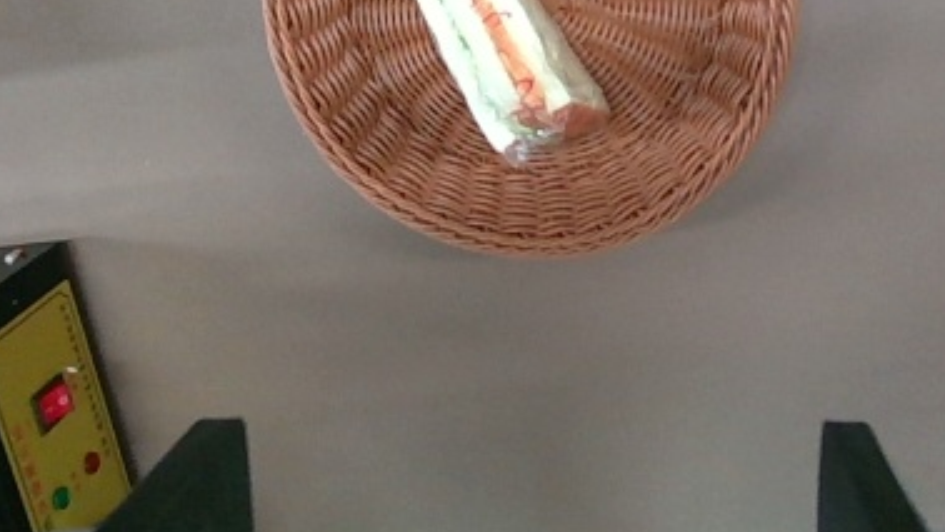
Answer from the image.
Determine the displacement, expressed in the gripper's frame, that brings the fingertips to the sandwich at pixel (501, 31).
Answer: Left by 0.043 m, up by 0.044 m, forward by 0.342 m.
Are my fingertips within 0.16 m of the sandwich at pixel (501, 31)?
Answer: No.
